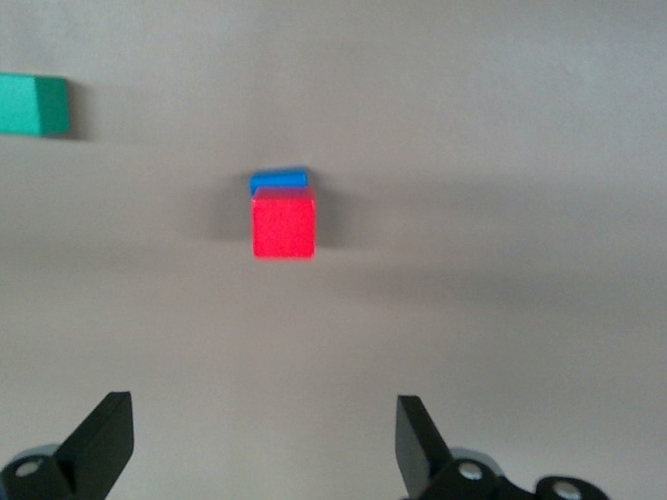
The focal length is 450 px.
Right now, the blue block at (281, 176) is 26.0 cm from the gripper tips.
